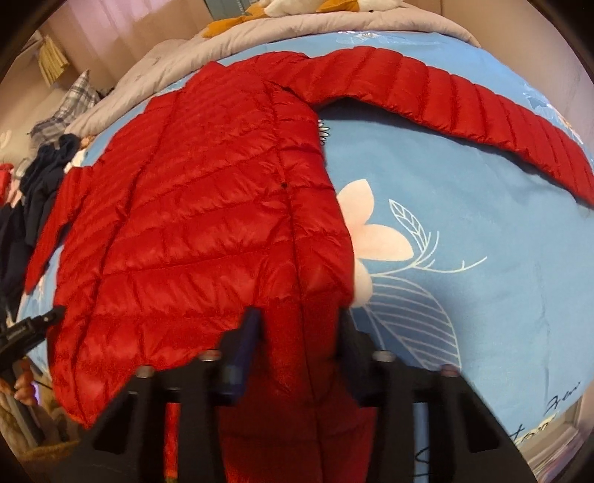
Give the depth of the spot at pixel [251, 265] relative to the camera.
I'd estimate 0.122 m.
depth from camera for the spot at pixel [124, 111]
It's roughly 0.512 m from the lens.
Is it the spot at pixel [281, 136] or the spot at pixel [479, 282] that's farther from the camera?
Looks like the spot at pixel [281, 136].
depth of the spot at pixel [238, 316]
0.112 m from the camera.
Which is closer: the spot at pixel [301, 233], the spot at pixel [333, 407]?
The spot at pixel [333, 407] is nearer.
Find the distance between the spot at pixel [281, 136] and the spot at pixel [479, 282].
Estimated: 0.167 m.
